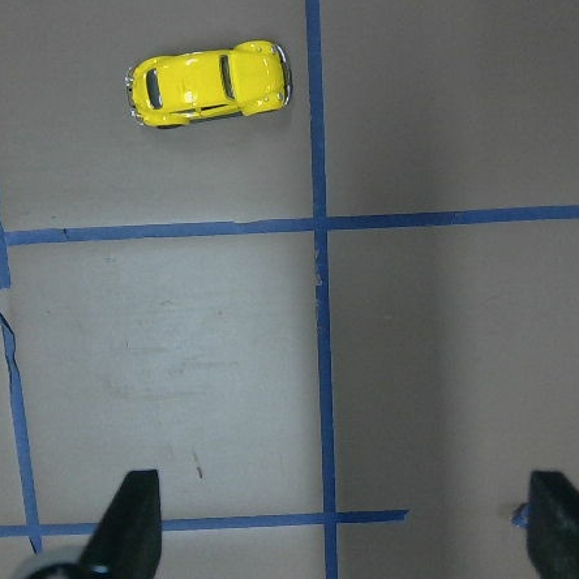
Question: Looking at the image, how far left or right of the fingertips is the yellow beetle car? A rough figure will do.
Answer: 0.09 metres left

Question: Suppose you drive the end effector forward by 0.4 metres. Would you still come up short of the yellow beetle car? Write 1 for yes and 0 for no.
Answer: 0

Question: in my own camera frame should I move up or down so I'm pointing straight at the yellow beetle car
Answer: up

